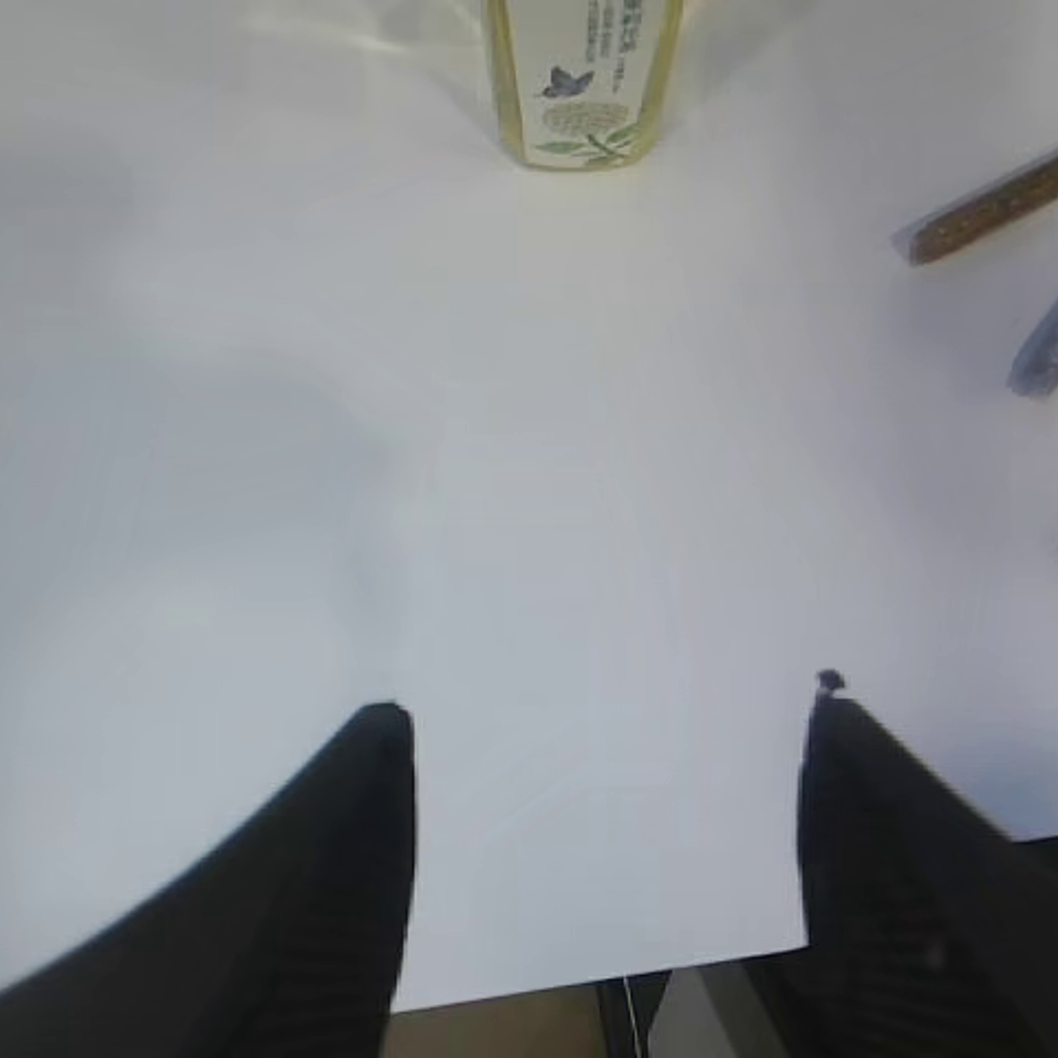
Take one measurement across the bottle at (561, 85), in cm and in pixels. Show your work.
Real size ≈ 5.5 cm
Edge pixels: (494, 85), (664, 85)
Apparent size = 664 − 494 = 170 px
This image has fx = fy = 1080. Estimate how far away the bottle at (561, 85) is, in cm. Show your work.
Distance from the camera = focal length × real size ÷ apparent size = 1080 × 5.5 ÷ 170 = 34.9 cm
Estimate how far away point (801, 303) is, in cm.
40.8
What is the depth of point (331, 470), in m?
0.395
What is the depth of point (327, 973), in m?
0.087
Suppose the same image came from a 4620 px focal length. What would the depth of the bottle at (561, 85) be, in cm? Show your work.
Distance from the camera = focal length × real size ÷ apparent size = 4620 × 5.5 ÷ 170 = 149.5 cm
